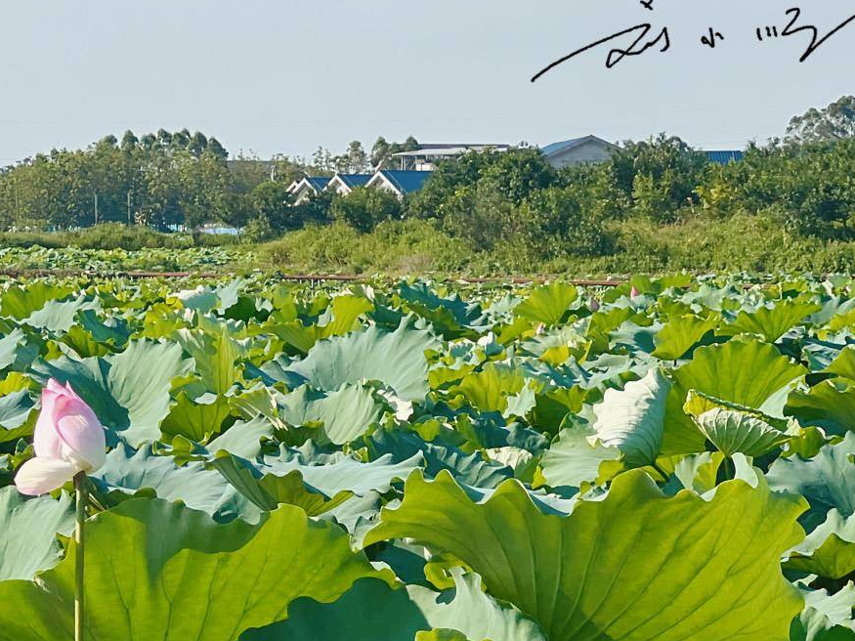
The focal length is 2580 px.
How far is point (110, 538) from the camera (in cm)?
245.3
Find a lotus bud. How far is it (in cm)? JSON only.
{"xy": [63, 442], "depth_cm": 238.6}
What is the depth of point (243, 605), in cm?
252.4
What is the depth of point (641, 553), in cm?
250.9
